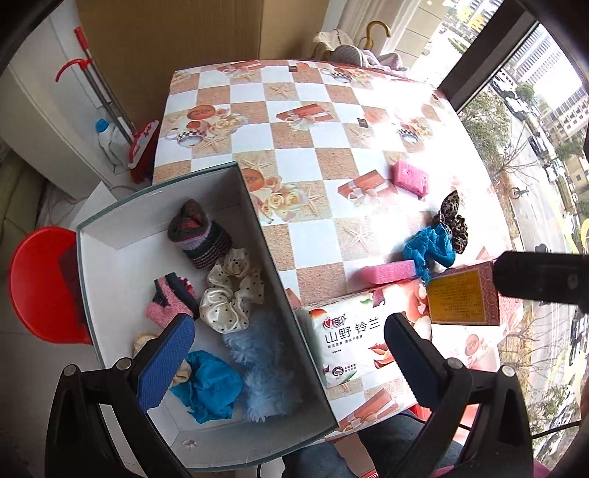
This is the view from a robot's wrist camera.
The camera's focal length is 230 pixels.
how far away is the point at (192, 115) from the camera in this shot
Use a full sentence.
The range from the camera to the point at (192, 115) is 327 mm.
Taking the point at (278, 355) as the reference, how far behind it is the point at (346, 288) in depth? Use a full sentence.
Relative to the point at (278, 355), the point at (346, 288) is further back by 66 mm.
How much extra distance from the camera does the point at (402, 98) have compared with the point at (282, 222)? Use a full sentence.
The offset in depth of the point at (402, 98) relative to the point at (282, 222) is 115 mm.
